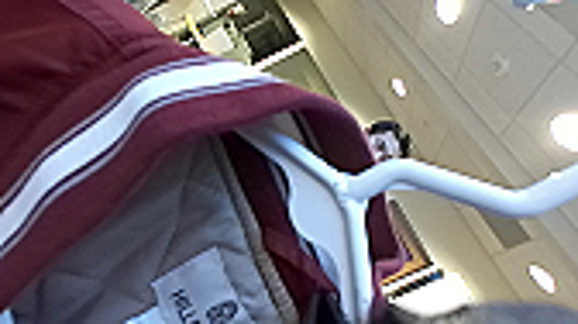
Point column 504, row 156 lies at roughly 235 cm from the camera.
